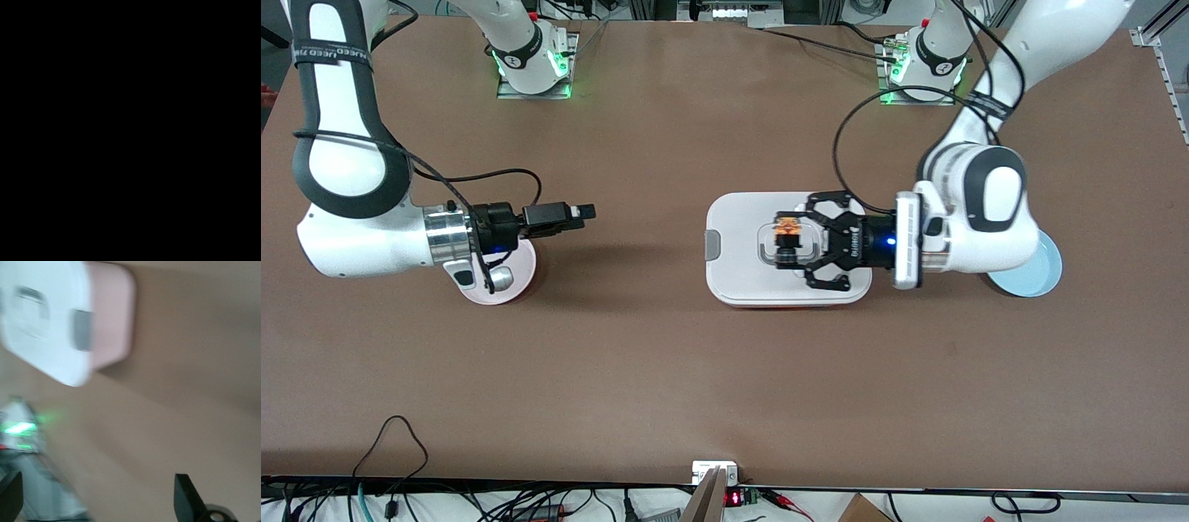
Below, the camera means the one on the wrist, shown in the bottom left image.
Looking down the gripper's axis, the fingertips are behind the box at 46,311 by 31 centimeters.
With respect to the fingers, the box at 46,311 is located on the left.
